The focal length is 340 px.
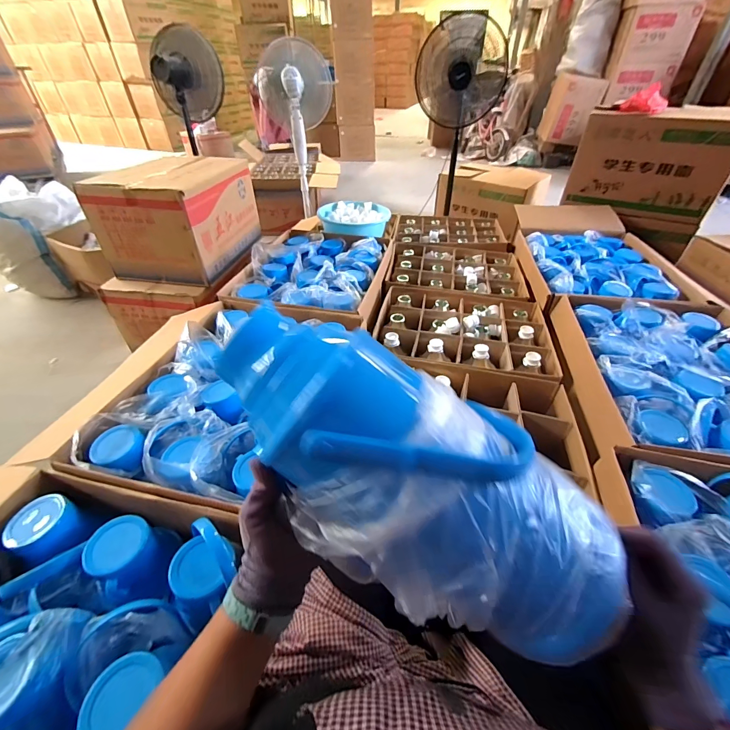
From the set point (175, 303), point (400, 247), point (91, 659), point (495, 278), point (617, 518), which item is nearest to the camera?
point (91, 659)

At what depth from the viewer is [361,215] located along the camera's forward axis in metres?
1.762

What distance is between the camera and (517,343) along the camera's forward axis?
46.07 inches

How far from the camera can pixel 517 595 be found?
10.82 inches

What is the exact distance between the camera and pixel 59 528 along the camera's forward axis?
0.667 m

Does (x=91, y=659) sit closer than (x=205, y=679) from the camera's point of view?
No

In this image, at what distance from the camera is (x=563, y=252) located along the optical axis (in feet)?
5.069

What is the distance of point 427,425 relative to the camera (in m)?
0.270

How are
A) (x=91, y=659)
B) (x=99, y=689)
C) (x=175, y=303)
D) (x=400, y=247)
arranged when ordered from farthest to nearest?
1. (x=400, y=247)
2. (x=175, y=303)
3. (x=91, y=659)
4. (x=99, y=689)

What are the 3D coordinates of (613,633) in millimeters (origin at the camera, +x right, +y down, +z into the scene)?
(198, 214, 273)

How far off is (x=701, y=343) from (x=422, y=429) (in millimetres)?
1279

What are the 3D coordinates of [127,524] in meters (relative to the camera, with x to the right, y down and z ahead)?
(-0.440, 0.296, 0.635)

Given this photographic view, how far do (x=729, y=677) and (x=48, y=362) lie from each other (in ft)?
7.874

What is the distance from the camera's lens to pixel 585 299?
1.202 metres

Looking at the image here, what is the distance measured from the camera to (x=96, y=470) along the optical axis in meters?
0.714

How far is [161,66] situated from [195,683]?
2.655m

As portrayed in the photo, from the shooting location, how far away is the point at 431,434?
266 mm

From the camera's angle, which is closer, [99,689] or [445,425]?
[445,425]

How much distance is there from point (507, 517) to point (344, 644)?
34.2cm

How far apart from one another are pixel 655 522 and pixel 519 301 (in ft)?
2.904

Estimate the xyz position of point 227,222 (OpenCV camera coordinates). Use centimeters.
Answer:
(-59.1, -61.1, 146.9)

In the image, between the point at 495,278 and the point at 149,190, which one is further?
the point at 495,278

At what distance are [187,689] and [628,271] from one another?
1.764m
